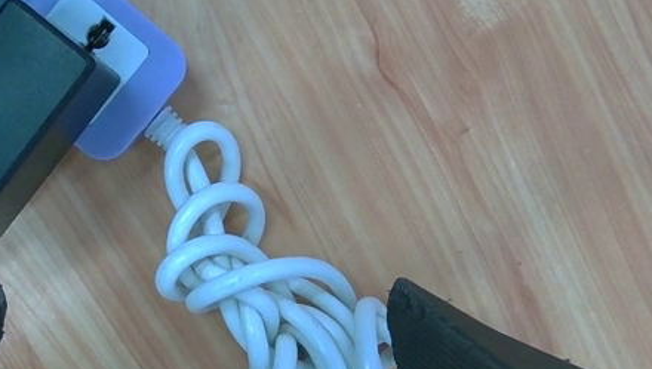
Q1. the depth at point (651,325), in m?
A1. 0.294 metres from the camera.

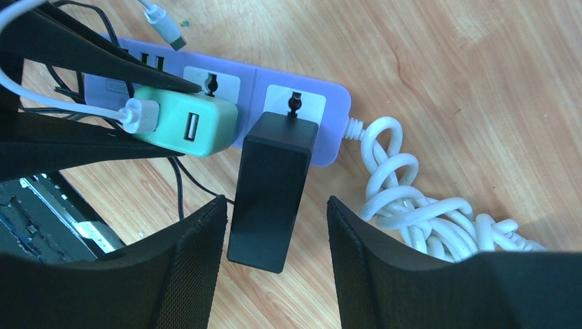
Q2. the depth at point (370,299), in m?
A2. 0.071 metres from the camera.

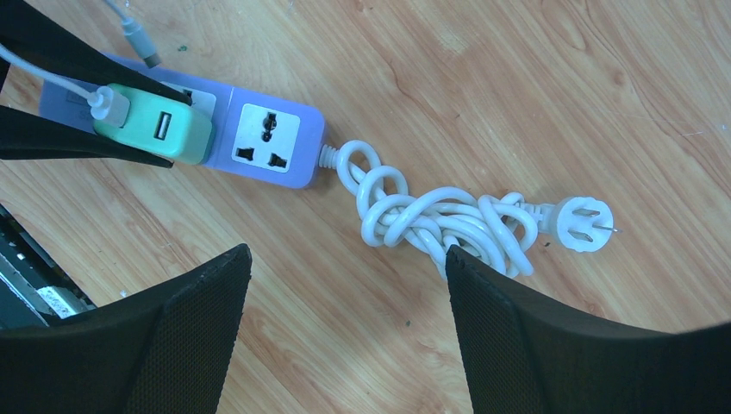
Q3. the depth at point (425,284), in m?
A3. 0.253 metres from the camera.

